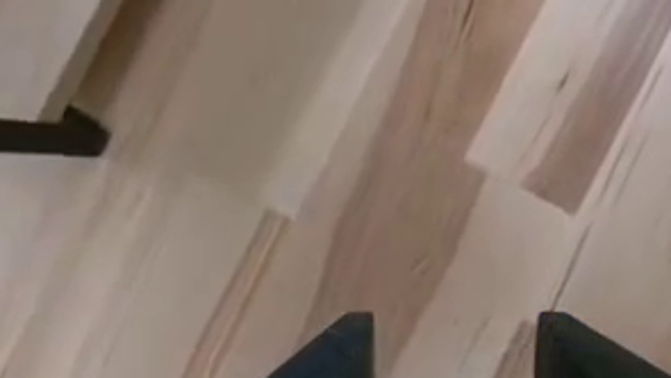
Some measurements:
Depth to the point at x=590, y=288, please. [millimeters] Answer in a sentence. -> From the lens, the point at x=590, y=288 is about 249 millimeters away.
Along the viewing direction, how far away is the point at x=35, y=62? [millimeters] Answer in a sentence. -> The camera sees the point at x=35, y=62 at a depth of 246 millimeters.
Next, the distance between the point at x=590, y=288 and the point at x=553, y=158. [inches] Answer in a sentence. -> Between the point at x=590, y=288 and the point at x=553, y=158, the distance is 1.9 inches.
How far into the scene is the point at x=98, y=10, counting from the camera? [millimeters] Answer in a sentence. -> The camera is separated from the point at x=98, y=10 by 244 millimeters.
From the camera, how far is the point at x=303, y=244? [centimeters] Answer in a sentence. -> Along the camera's viewing axis, the point at x=303, y=244 is 26.9 centimeters out.
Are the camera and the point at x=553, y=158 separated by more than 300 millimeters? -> No.
